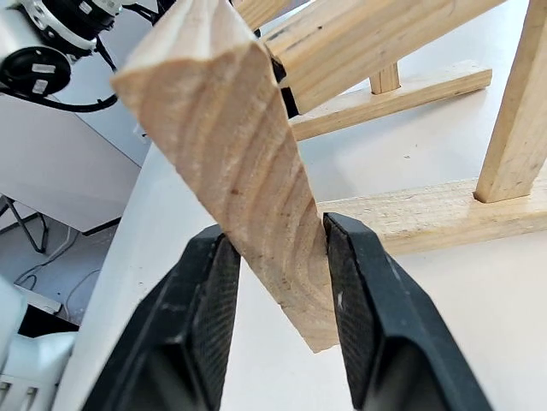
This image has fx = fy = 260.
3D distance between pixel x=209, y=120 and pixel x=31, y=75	32 cm
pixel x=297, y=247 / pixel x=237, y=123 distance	4 cm
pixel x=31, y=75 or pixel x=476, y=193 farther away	Pixel x=31, y=75
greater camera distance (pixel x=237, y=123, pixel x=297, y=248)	Pixel x=297, y=248
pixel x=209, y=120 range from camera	6 cm
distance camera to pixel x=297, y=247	9 cm
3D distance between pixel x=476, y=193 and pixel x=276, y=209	16 cm
